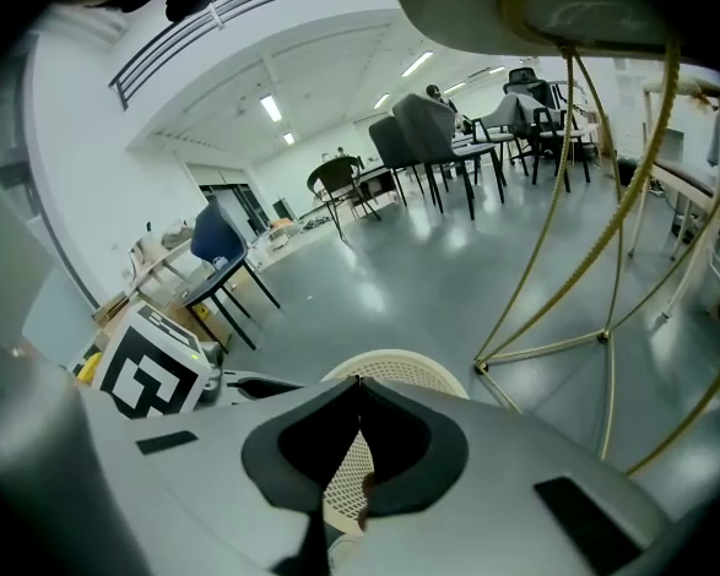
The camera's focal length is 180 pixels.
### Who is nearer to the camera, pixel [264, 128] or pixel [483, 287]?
Pixel [483, 287]

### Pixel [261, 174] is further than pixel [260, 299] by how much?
3239 millimetres

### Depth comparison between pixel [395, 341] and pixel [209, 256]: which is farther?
Pixel [209, 256]

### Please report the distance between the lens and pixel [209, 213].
992 millimetres

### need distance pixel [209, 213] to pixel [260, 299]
841 millimetres

